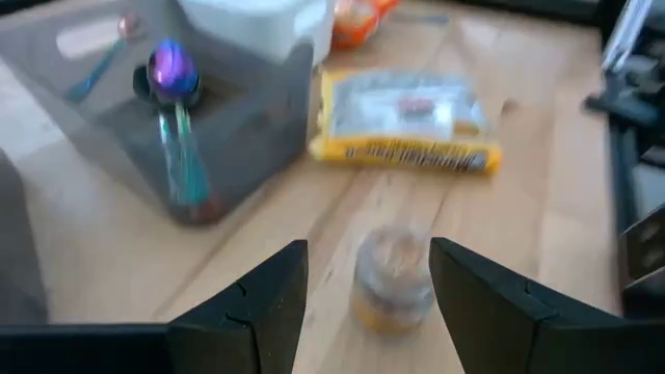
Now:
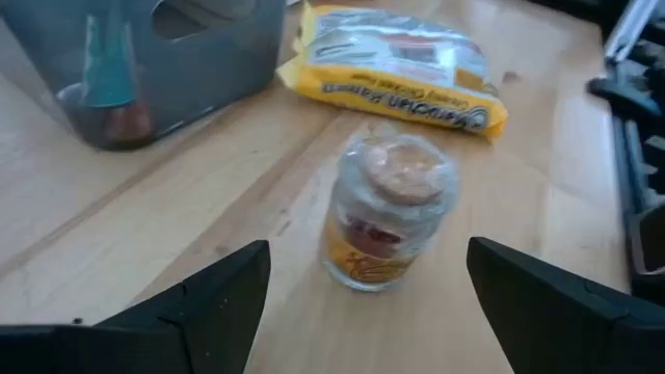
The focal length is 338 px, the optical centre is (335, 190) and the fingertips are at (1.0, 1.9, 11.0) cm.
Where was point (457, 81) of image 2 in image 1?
[455, 132]
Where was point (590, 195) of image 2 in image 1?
[583, 216]
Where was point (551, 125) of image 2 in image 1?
[548, 150]
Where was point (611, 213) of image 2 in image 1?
[603, 231]
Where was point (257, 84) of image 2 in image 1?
[291, 155]
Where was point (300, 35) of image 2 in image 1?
[322, 107]
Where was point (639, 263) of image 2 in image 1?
[626, 275]
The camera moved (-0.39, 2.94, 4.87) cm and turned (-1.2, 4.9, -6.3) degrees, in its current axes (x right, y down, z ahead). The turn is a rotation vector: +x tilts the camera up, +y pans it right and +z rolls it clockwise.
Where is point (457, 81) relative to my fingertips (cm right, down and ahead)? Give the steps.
Same point in image 1: (455, 132)
Lens distortion: small
Without the rotation = (455, 132) rotated by (1.2, -4.9, 6.3) degrees = (430, 138)
Shift in y = 138 - 81 = 57 px
Pixels from centre = 138 - 190 = -52 px
Depth = (focal length * move down - pixels from centre * move ahead) / shift = (338 * 2.94 - (-52) * 4.87) / 57 = (993.72 - (-253.24)) / 57 = 1246.96 / 57 = 21.9 cm
Right of the camera = (x - centre x) * depth / focal length = (457 - 335) * 21.9 / 338 = 7.9 cm
Down from the camera = (y - centre y) * depth / focal length = (81 - 190) * 21.9 / 338 = -7.1 cm
From the fingertips = (right, down, depth) - fingertips = (7.9, -7.1, 21.9) - (1.0, 1.9, 11.0) = (6.9, -9.0, 10.9) cm
Would closing now pinch that exact spot? no
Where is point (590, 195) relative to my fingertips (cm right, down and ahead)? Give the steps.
Same point in image 1: (583, 216)
Lens distortion: small
Without the rotation = (583, 216) rotated by (1.2, -4.9, 6.3) degrees = (537, 232)
Shift in x = 537 - 590 = -53 px
Pixels from centre = 537 - 335 = 202 px
Depth = (focal length * move right - pixels from centre * move ahead) / shift = (338 * (-0.39) - 202 * 4.87) / (-53) = (-131.82 - 983.74) / (-53) = -1115.56 / (-53) = 21.0 cm
Right of the camera ≈ 16.1 cm
Down from the camera ≈ 0.3 cm
From the fingertips = (right, down, depth) - fingertips = (16.1, 0.3, 21.0) - (1.0, 1.9, 11.0) = (15.1, -1.6, 10.0) cm
Would closing now pinch that exact spot? no
